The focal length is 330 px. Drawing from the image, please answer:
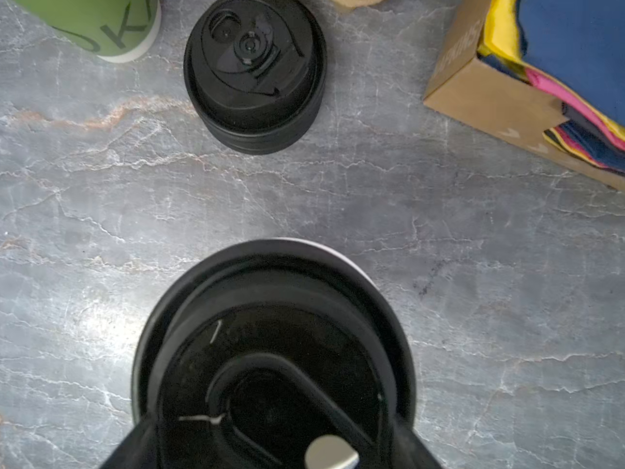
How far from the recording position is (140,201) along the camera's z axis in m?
0.218

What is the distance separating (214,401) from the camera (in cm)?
8.8

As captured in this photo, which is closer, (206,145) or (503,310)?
(206,145)

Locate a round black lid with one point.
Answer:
(271, 367)

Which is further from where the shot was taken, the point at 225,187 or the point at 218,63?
the point at 225,187

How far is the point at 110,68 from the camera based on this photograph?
8.45 inches

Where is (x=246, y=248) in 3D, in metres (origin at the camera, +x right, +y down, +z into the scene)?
(-0.020, 0.004, 0.095)

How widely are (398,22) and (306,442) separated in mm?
246

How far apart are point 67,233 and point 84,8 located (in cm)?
13.6

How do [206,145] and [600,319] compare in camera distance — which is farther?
[600,319]

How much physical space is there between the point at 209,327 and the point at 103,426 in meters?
0.210

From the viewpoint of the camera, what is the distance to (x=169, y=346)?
83mm

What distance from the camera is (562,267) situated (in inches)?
9.87

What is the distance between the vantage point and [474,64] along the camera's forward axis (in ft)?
0.601

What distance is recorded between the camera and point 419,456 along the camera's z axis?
7.6 centimetres

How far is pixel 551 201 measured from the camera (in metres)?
0.249

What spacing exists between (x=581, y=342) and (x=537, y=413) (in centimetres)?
5.5

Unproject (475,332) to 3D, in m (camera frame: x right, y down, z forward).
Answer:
(0.111, 0.065, 0.245)
